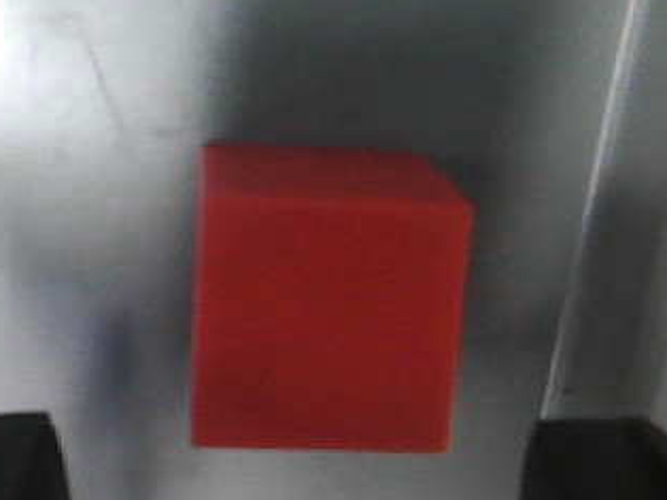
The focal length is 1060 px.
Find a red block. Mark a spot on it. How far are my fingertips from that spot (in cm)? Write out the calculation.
Where the fingertips would meet: pixel (274, 481), depth: about 12.0 cm
Red block: pixel (334, 250), depth: about 13.1 cm
Ahead = object depth - fingertip depth = 13.1 - 12.0 = 1.1 cm
Right of the fingertips: about 0.7 cm
Down from the fingertips: about -2.6 cm
Total distance = sqrt(ahead^2 + right^2 + down^2) = sqrt(1.1^2 + 0.7^2 + (-2.6)^2) = 2.9 cm
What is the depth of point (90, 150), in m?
0.157
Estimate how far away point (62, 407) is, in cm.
16.7
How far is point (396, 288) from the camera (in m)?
0.132
